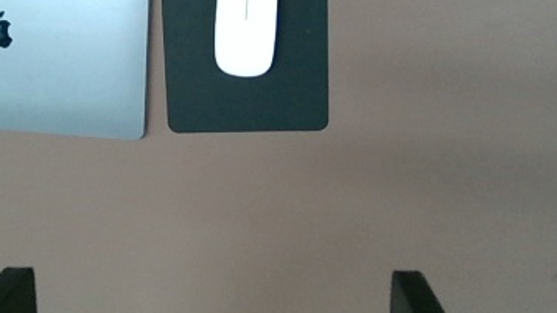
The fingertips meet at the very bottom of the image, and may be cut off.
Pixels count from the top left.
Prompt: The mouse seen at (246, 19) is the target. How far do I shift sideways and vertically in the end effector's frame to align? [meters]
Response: right 0.006, then up 0.077

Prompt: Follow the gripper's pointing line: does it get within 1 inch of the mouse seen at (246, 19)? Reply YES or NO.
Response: NO

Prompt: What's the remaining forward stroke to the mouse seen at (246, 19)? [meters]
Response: 0.428

